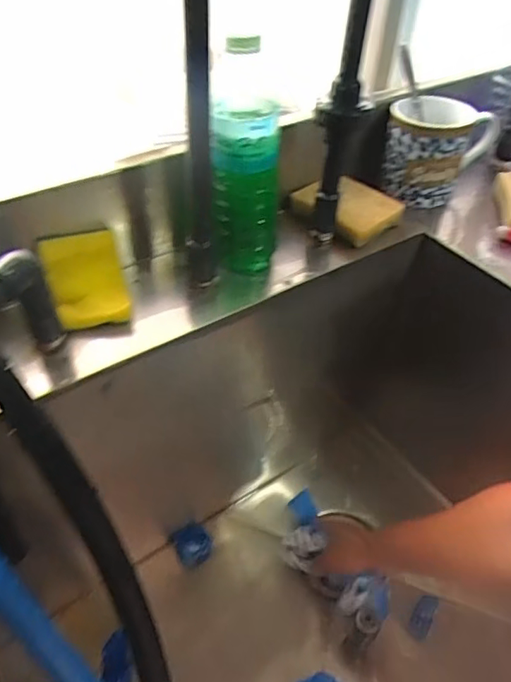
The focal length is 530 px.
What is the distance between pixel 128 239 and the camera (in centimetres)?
52.1

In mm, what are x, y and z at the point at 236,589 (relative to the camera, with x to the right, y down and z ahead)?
(-24, 309, 662)

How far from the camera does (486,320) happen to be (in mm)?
723

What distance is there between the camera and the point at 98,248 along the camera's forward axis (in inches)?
19.14

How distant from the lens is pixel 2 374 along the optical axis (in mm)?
329

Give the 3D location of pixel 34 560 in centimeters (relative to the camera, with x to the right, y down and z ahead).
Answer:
(-25.2, 25.0, 60.6)

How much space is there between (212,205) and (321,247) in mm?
143

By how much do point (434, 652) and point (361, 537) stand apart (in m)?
0.155

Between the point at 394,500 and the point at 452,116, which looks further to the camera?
the point at 394,500

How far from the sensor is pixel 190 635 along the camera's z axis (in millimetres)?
622

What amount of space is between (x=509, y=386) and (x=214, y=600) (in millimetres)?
519

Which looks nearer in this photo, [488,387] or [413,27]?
[413,27]

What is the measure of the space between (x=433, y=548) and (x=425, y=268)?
0.316 metres

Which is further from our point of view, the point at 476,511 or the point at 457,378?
the point at 457,378

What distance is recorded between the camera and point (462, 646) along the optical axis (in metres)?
0.629

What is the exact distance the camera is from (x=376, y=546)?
22.93 inches

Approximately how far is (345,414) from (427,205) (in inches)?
12.28

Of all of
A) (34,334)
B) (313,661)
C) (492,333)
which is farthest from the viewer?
(492,333)

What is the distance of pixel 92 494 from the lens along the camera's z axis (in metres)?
0.361

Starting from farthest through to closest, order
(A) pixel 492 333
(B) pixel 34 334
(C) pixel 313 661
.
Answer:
(A) pixel 492 333
(C) pixel 313 661
(B) pixel 34 334

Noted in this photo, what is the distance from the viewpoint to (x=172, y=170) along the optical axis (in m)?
0.492

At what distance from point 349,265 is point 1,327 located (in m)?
0.340

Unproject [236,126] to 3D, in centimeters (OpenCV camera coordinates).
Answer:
(-1.5, -17.1, 42.4)
